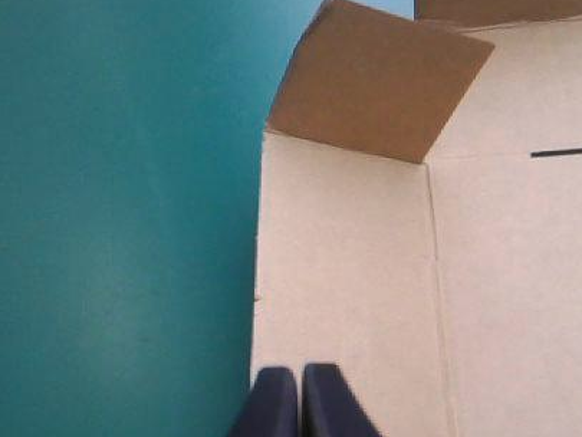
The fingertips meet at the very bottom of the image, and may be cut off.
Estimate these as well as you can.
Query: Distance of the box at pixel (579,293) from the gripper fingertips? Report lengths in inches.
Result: About 10.9 inches.
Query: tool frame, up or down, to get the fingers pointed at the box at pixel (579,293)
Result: Down.
